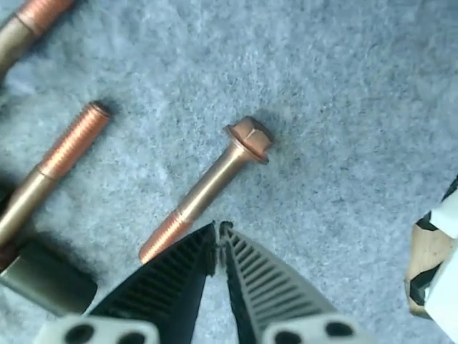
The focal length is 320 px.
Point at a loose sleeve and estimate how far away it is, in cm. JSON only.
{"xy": [42, 283], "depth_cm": 12.4}
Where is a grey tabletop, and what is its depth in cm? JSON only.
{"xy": [344, 107], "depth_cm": 12.9}
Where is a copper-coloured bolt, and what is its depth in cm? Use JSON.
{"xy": [207, 186], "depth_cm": 12.4}
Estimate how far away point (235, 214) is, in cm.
14.3
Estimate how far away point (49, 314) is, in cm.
14.9
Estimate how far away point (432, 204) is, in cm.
16.2
